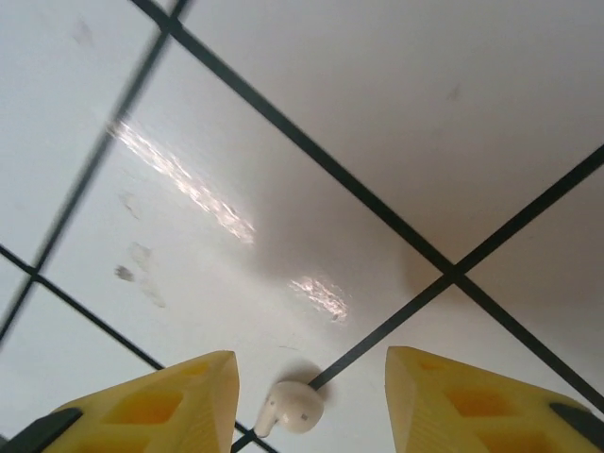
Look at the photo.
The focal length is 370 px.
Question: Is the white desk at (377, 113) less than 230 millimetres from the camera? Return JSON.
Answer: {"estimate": true}

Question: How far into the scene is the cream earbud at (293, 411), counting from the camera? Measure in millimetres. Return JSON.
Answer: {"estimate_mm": 124}

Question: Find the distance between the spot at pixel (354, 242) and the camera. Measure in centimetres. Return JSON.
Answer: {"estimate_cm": 11}

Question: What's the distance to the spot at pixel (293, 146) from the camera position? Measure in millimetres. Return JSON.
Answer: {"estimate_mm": 99}

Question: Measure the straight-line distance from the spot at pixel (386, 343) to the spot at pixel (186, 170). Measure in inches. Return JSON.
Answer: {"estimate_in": 3}

